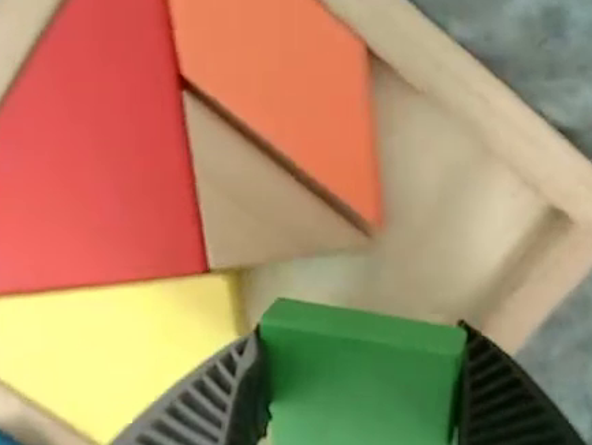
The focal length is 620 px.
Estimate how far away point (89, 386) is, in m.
0.13
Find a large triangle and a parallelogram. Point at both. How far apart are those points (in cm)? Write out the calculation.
Large triangle: pixel (79, 175), depth ≈ 11.4 cm
Parallelogram: pixel (276, 66), depth ≈ 11.0 cm
Offset in the image plane ≈ 4.1 cm
Depth offset = 11.4 - 11.0 = 0.4 cm
Straight-line distance = √(offset in the image plane² + depth offset²) = √(4.1² + 0.4²) = 4.1 cm
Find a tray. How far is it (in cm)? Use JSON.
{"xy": [555, 204], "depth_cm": 11.4}
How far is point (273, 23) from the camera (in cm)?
10.8
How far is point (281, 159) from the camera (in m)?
0.12
